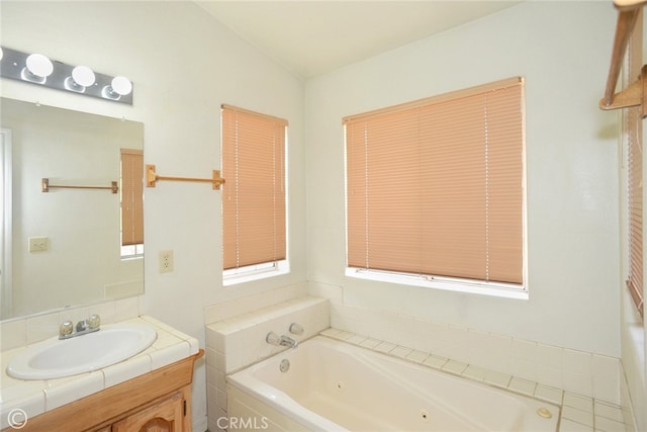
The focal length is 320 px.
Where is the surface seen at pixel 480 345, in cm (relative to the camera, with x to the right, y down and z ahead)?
(96, 79, 196)

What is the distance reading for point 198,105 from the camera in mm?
2078

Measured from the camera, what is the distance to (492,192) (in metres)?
1.92

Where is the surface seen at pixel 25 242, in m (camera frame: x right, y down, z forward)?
(-1.34, 0.12, 1.45)

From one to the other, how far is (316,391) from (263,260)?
40.8 inches

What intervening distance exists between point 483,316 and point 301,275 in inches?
56.6

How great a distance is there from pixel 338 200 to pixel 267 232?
63 centimetres

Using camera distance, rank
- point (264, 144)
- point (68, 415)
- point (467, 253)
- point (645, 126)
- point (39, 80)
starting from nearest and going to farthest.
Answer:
point (645, 126) → point (68, 415) → point (39, 80) → point (467, 253) → point (264, 144)

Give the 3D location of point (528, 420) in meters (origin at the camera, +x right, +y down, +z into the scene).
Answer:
(0.98, 0.98, 1.55)

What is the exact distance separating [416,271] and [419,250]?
15cm

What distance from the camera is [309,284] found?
9.30 ft

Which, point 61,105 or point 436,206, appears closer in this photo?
point 61,105

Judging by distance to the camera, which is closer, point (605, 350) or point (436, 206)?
point (605, 350)

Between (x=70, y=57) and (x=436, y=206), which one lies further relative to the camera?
(x=436, y=206)

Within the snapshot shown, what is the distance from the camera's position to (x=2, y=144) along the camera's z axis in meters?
1.39

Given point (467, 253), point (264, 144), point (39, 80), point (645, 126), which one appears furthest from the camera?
point (264, 144)

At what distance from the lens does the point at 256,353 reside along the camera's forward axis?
6.88ft

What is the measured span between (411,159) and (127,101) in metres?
1.77

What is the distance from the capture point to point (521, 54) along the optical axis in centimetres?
181

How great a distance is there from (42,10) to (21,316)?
1402 mm

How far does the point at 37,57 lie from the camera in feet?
4.74

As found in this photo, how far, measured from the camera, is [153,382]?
53.6 inches

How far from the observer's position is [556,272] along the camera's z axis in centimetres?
172
